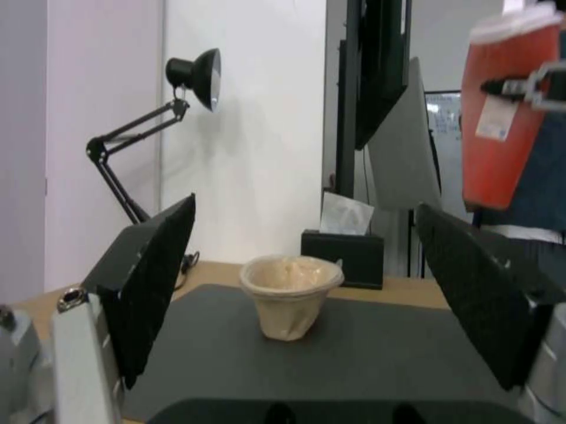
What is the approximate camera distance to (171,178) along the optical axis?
969mm

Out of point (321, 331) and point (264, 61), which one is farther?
point (264, 61)

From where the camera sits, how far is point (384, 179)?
6.811 ft

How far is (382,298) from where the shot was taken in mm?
620

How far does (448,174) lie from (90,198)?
2806 mm

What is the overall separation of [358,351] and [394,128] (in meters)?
1.635

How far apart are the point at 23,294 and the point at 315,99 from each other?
3.369ft

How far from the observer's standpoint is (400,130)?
5.835ft

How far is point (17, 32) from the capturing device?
0.882 metres

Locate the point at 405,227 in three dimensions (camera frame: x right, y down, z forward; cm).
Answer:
(123.4, 8.6, 286.8)

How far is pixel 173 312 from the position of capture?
0.483 metres

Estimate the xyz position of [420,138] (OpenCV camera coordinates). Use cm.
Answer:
(81.7, -34.5, 170.0)

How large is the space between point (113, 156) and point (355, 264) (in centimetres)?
80.1

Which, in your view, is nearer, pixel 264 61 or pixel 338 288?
pixel 338 288

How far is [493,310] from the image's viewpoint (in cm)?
9.1

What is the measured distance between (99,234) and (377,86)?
97.8cm

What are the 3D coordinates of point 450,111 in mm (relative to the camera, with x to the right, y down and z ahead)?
(1562, -724, 2651)

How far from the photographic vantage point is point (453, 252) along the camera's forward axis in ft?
0.352

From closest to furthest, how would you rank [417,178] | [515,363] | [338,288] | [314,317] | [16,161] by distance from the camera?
[515,363] < [314,317] < [338,288] < [16,161] < [417,178]

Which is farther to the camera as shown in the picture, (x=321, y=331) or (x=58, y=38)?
(x=58, y=38)

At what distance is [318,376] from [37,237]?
1063 mm

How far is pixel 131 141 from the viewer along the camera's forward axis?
0.760m

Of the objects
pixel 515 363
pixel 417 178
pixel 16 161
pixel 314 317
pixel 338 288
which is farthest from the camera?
pixel 417 178
